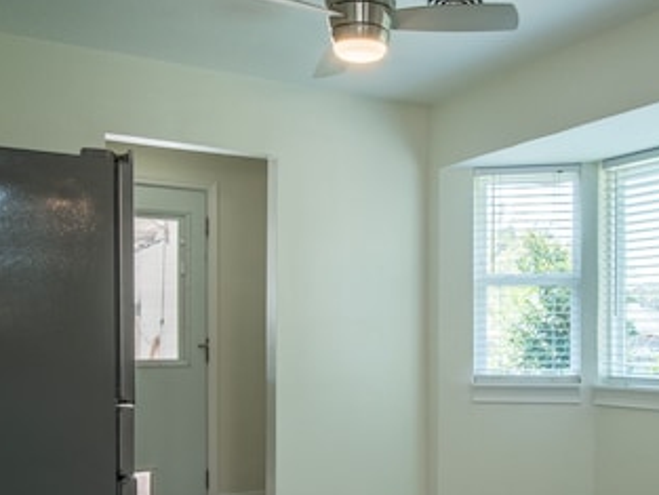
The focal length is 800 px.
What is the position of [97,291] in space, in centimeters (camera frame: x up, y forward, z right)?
(-16, 294, -82)

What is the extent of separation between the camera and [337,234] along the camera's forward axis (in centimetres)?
437

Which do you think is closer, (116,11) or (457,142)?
(116,11)

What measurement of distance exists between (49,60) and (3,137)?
16.1 inches

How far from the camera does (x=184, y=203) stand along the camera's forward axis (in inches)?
201

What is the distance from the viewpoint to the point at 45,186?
2.90 meters

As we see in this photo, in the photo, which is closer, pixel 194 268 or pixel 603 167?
pixel 603 167

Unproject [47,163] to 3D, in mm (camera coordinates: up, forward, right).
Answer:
(283, 2910, -963)

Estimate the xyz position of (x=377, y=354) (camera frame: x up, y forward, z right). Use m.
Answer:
(-0.60, 4.39, 0.27)

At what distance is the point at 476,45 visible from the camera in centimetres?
362

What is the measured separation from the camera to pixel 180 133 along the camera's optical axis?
4.02 meters

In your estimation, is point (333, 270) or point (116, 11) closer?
point (116, 11)

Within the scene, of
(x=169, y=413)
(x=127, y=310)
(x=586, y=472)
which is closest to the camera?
(x=127, y=310)

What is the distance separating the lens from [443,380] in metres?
4.38

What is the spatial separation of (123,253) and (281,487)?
1729 mm

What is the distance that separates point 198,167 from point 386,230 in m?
1.36

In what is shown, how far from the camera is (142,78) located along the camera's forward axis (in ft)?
12.9

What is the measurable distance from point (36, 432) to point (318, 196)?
79.1 inches

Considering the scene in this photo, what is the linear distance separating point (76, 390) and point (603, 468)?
2657mm

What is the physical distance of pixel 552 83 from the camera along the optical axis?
373 cm

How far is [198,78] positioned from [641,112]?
2.11 metres

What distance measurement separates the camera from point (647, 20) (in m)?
3.21

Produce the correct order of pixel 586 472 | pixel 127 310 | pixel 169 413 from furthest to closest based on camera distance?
pixel 169 413
pixel 586 472
pixel 127 310
